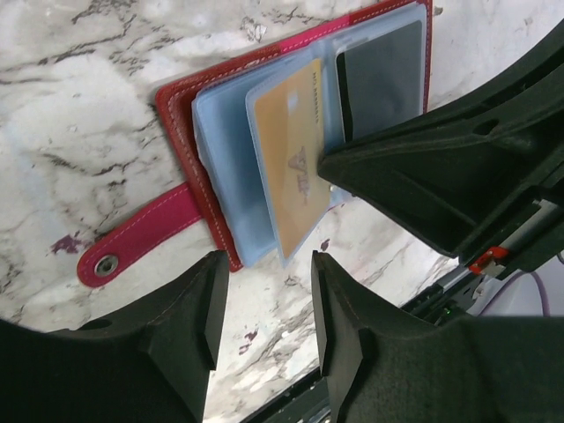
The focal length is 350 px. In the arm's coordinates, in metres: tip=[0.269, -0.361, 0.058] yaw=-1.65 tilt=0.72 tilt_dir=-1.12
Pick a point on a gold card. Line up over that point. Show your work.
Gold card: at (288, 112)
Spot straight below the gripper: (237, 231)
Offset right in the image ≈ 0.027 m
Offset up in the image ≈ 0.054 m
Image right, in the arm's axes = (cos(yaw), sin(yaw)) = (cos(-1.65), sin(-1.65)) = (-0.079, -0.997)
Image up, in the arm's axes = (-sin(yaw), cos(yaw)) = (0.997, -0.079)
Move = offset right × image right + offset up × image up = 0.027 × (-0.079, -0.997) + 0.054 × (0.997, -0.079) = (0.052, -0.031) m
Target = tip + move = (0.269, -0.361) + (0.052, -0.031) = (0.321, -0.392) m
Distance to move = √(0.052² + (-0.031)²) = 0.061 m
Lined up already (within 0.02 m)? 0.061 ≥ 0.02, so no
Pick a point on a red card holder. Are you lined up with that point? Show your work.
Red card holder: at (129, 241)
Spot straight below the gripper: (237, 231)
Offset right in the image ≈ -0.047 m
Offset up in the image ≈ 0.006 m, after correcting for the viewing angle (in raw pixels, the point is below the landing spot)
Image right, in the arm's axes = (cos(yaw), sin(yaw)) = (cos(-1.65), sin(-1.65)) = (-0.079, -0.997)
Image up, in the arm's axes = (-sin(yaw), cos(yaw)) = (0.997, -0.079)
Move = offset right × image right + offset up × image up = -0.047 × (-0.079, -0.997) + 0.006 × (0.997, -0.079) = (0.010, 0.046) m
Target = tip + move = (0.269, -0.361) + (0.010, 0.046) = (0.279, -0.315) m
Distance to move = √(0.010² + 0.046²) = 0.047 m
Lined up (within 0.02 m)? 0.047 ≥ 0.02, so no
